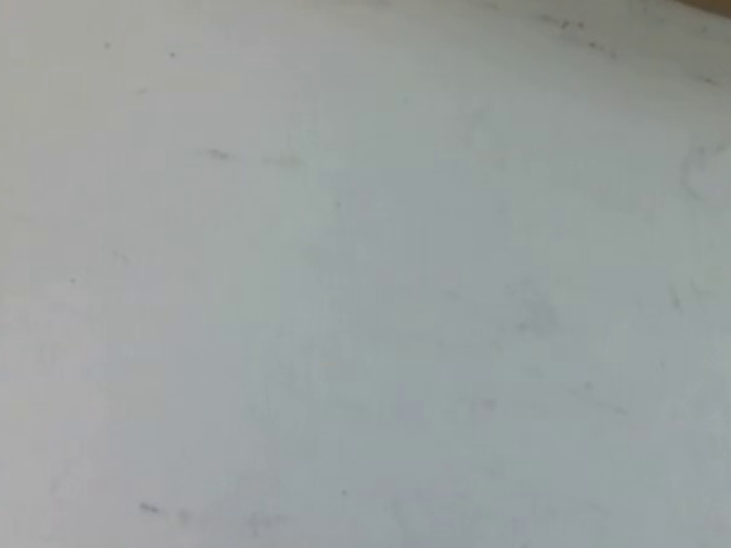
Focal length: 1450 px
[INFO] Euclidean the spot at pixel (264,372)–the spot at pixel (599,462) (mm): 83
[INFO] lens-to-spot at pixel (708,317) distance (mm): 349
[INFO] the spot at pixel (406,312) observed depth (mm): 358
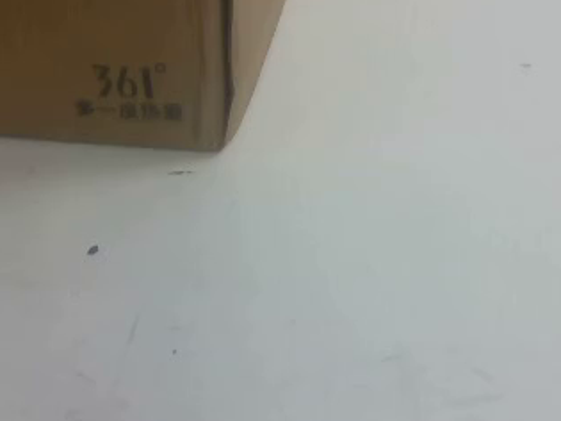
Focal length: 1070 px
[INFO] Euclidean the white table located at (446,148)–the spot at pixel (483,206) (mm): 33
[INFO] lens-to-white table located at (446,148) distance (mm): 386
[INFO] the spot at pixel (512,6) observed depth (mm): 465
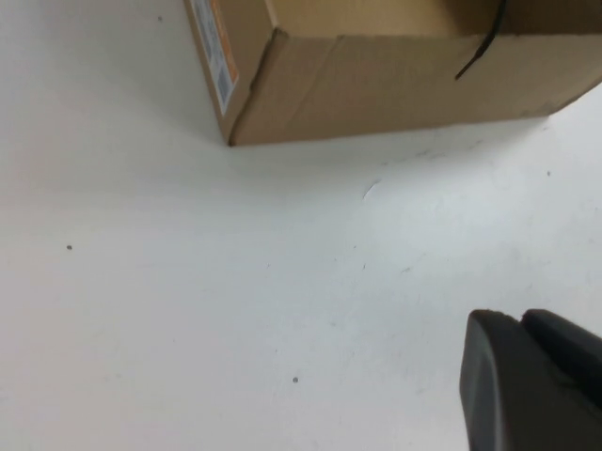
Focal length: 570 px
[INFO] Euclidean the orange-and-blue label located at (215,47)–the table located at (414,310) (mm): 230
[INFO] lens-to-orange-and-blue label located at (215,47) distance (mm): 391
[INFO] the spot at pixel (134,103) observed depth (mm): 403
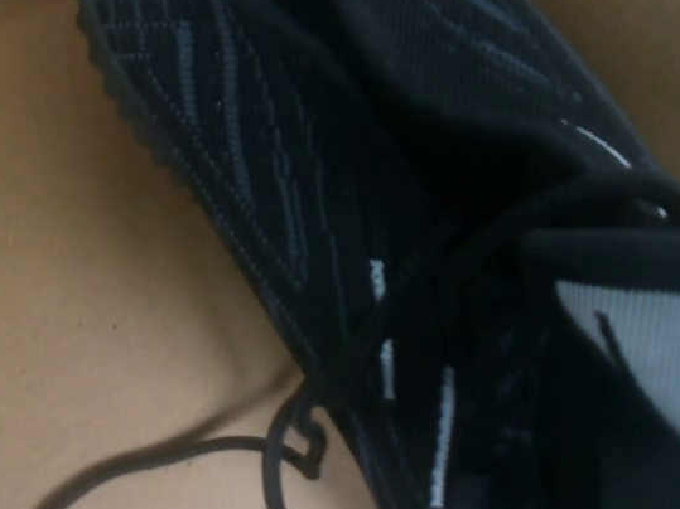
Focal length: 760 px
[INFO] Euclidean the box floor located at (66,313)–the spot at pixel (183,445) (mm): 53
[INFO] lens-to-box floor located at (66,313) distance (mm): 226
[INFO] the spot at pixel (157,476) observed depth (mm): 226
